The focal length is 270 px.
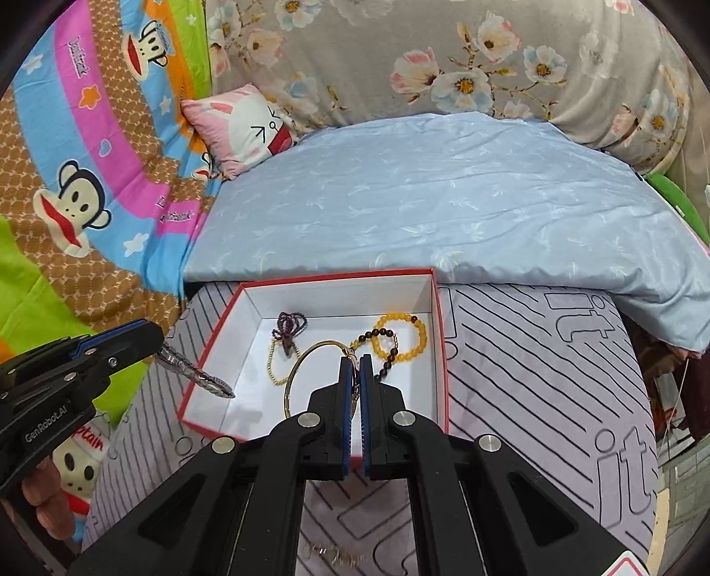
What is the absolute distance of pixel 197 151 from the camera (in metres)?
0.682

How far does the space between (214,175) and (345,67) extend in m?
0.591

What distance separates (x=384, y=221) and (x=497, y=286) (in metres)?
0.192

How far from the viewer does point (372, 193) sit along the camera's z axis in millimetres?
482

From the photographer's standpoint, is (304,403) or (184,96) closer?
(304,403)

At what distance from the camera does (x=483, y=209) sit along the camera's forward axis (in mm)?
390

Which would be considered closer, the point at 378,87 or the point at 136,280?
the point at 136,280

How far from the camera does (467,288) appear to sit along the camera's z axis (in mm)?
324

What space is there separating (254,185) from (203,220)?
0.175 metres

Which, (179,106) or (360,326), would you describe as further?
(179,106)

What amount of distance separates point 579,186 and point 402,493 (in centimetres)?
65.3

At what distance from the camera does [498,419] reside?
0.207 meters

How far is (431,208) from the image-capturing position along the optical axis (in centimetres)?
41.4

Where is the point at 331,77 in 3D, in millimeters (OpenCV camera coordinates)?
(-89, -798, 753)

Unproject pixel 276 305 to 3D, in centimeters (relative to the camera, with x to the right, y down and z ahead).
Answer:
(-10.1, 1.0, 33.7)

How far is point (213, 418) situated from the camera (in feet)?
0.800

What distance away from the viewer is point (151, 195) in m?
0.494
